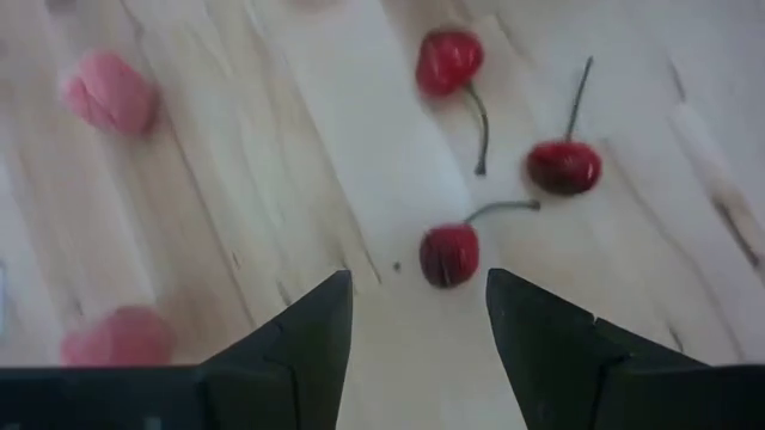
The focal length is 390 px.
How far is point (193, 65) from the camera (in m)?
0.161
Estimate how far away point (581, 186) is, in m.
0.131
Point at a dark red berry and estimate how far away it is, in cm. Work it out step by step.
Location: (564, 163)
Edge pixels: (563, 141), (563, 195)
Apparent span = 195 - 141 = 54 px
Physical span ~ 1.8 cm
Depth = focal length * physical span / apparent span = 390 * 1.8 / 54 = 13.0 cm
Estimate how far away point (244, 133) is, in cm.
15.8
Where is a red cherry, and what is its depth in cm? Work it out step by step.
Location: (450, 240)
Edge pixels: (449, 225), (449, 287)
Apparent span = 287 - 225 = 62 px
Physical span ~ 2.1 cm
Depth = focal length * physical span / apparent span = 390 * 2.1 / 62 = 13.2 cm
